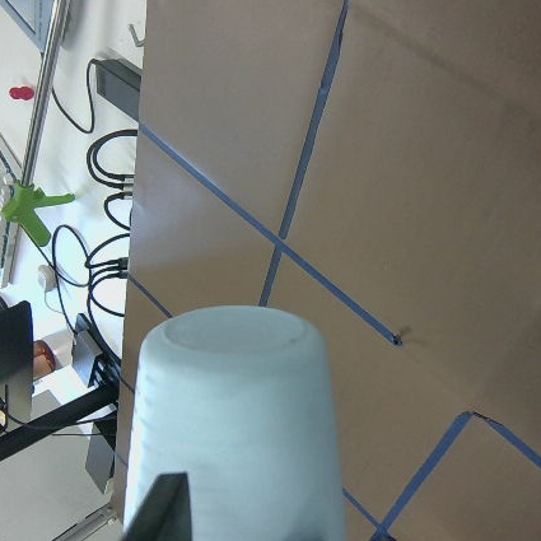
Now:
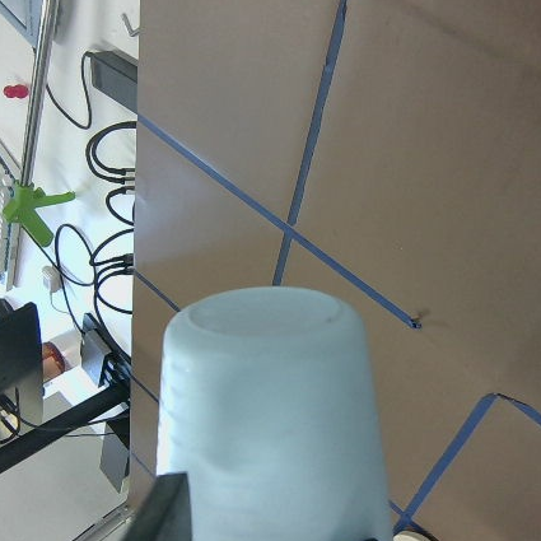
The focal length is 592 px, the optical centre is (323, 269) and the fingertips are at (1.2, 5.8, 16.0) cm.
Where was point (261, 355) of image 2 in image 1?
[228, 371]
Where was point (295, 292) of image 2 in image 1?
[266, 312]
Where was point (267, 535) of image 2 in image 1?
[225, 536]
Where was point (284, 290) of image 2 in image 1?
[255, 310]
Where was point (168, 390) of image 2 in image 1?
[142, 399]
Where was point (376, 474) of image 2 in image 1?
[333, 482]
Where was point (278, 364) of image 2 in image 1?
[244, 377]
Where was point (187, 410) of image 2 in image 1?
[157, 418]
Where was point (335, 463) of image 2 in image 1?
[294, 470]
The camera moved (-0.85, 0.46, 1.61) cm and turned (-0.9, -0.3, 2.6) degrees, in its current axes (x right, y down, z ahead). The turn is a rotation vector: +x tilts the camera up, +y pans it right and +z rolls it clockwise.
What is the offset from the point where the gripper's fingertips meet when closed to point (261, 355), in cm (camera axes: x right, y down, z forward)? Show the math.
Same point in image 1: (228, 371)
Lens distortion: small
Without the rotation = (228, 371) rotated by (0.9, 0.3, -2.6) degrees = (236, 365)
Shift in x = 236 - 261 = -25 px
Pixels from centre = 236 - 323 = -87 px
Depth = (focal length · move right - pixels from centre · move ahead) / shift = (592 · (-0.85) - (-87) · 1.61) / (-25) = (-503.2 - (-140.07)) / (-25) = -363.13 / (-25) = 14.5 cm
Right of the camera = (x - centre x) · depth / focal length = (261 - 323) · 14.5 / 592 = -1.5 cm
Down from the camera = (y - centre y) · depth / focal length = (355 - 269) · 14.5 / 592 = 2.1 cm
Offset = (right, down, depth) - fingertips = (-1.5, 2.1, 14.5) - (1.2, 5.8, 16.0) = (-2.7, -3.7, -1.5) cm
Between the fingers? no
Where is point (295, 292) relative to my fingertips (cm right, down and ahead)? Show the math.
Same point in image 1: (266, 312)
Lens distortion: small
Without the rotation = (266, 312) rotated by (0.9, 0.3, -2.6) degrees = (271, 305)
Shift in x = 271 - 295 = -24 px
Pixels from centre = 271 - 323 = -52 px
Depth = (focal length · move right - pixels from centre · move ahead) / shift = (592 · (-0.85) - (-52) · 1.61) / (-24) = (-503.2 - (-83.72)) / (-24) = -419.48 / (-24) = 17.5 cm
Right of the camera = (x - centre x) · depth / focal length = (295 - 323) · 17.5 / 592 = -0.8 cm
Down from the camera = (y - centre y) · depth / focal length = (292 - 269) · 17.5 / 592 = 0.7 cm
Offset = (right, down, depth) - fingertips = (-0.8, 0.7, 17.5) - (1.2, 5.8, 16.0) = (-2.0, -5.1, 1.5) cm
Between the fingers? no
